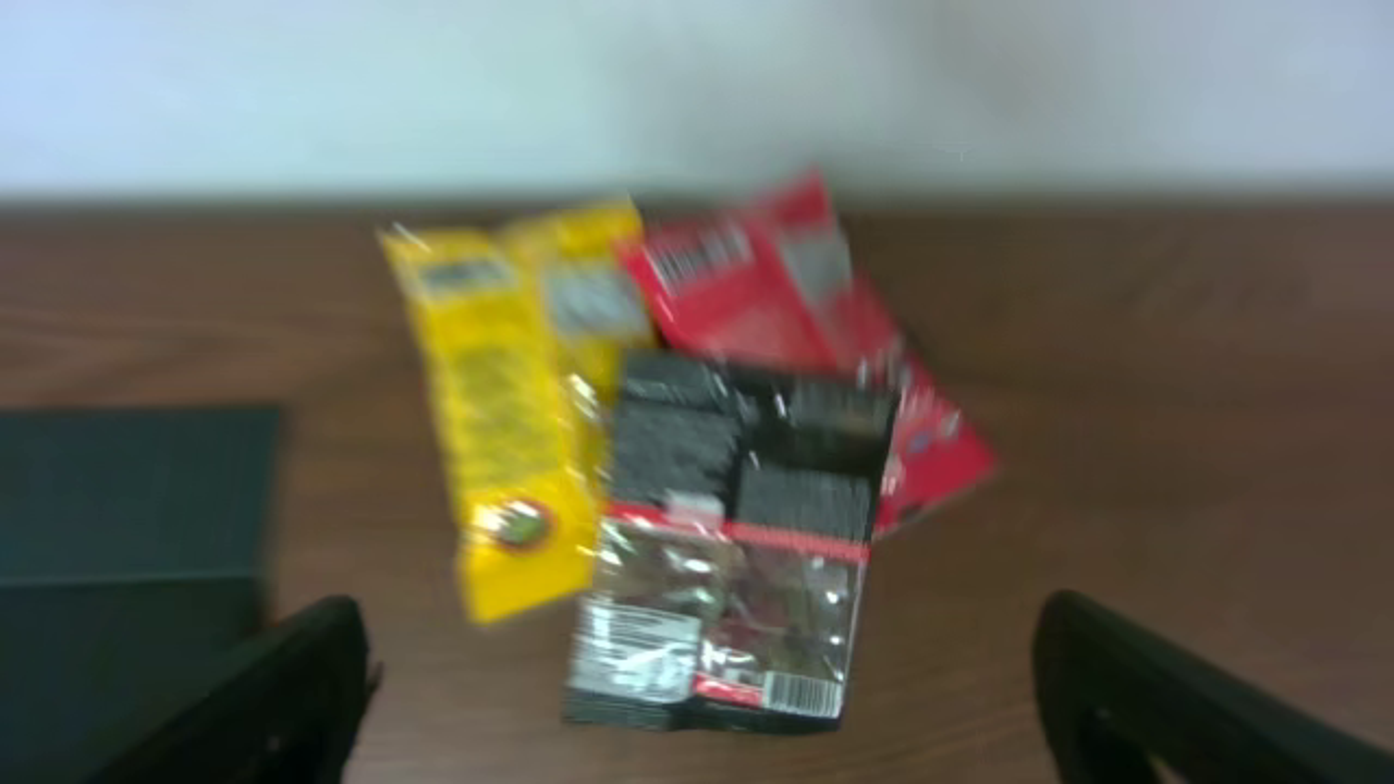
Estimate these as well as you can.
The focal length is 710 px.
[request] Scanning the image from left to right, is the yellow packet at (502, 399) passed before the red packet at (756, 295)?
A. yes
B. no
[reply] A. yes
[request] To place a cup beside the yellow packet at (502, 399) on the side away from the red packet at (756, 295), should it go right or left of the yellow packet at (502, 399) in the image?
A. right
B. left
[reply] B. left
